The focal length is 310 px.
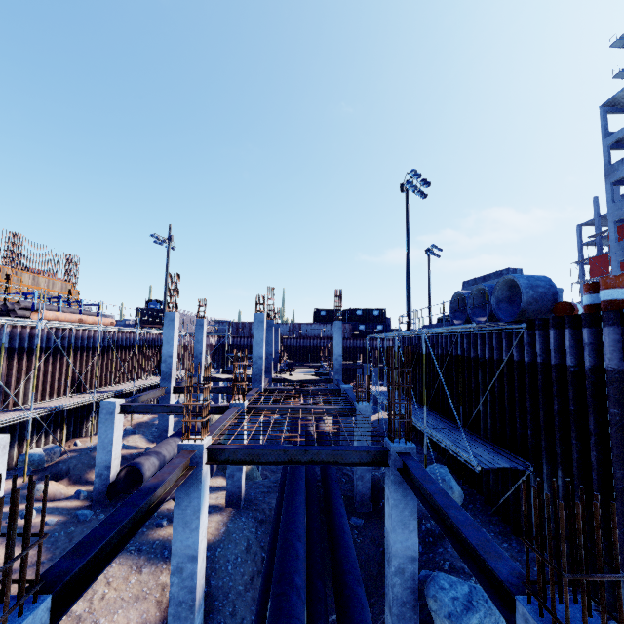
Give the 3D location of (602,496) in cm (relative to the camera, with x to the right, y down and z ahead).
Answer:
(635, 405, 683)

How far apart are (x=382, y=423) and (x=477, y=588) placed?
45.1ft

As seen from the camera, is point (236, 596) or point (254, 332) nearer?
point (236, 596)

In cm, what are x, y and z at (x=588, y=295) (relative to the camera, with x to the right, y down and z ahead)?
(728, -42, 822)

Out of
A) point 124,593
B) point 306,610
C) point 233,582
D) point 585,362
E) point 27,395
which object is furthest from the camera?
point 27,395

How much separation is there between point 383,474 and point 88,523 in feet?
34.5

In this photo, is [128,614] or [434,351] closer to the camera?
[128,614]

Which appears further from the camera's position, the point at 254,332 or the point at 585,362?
the point at 254,332

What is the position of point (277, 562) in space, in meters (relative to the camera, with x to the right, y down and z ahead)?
(-0.74, 5.34, 6.66)

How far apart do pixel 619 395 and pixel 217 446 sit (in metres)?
8.92

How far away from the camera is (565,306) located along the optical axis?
362 inches

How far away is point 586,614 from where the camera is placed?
8.20 feet

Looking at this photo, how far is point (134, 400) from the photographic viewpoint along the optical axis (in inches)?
551

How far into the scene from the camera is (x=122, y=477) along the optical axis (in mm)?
11336

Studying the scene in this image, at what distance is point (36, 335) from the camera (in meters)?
15.4

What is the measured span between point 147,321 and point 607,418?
3862cm

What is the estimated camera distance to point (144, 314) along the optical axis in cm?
3538

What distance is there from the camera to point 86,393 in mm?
18406

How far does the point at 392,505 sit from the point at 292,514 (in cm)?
277

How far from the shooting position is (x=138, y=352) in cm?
2502

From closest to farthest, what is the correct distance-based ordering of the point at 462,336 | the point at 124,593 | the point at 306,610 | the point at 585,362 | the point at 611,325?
the point at 306,610
the point at 611,325
the point at 585,362
the point at 124,593
the point at 462,336

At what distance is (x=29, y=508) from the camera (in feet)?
9.07

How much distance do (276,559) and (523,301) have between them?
10120 mm
